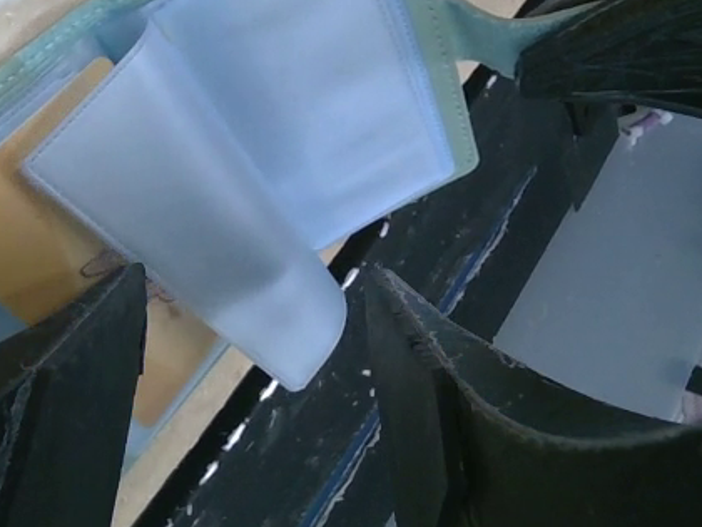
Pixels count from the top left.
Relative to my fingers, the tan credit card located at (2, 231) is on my left.
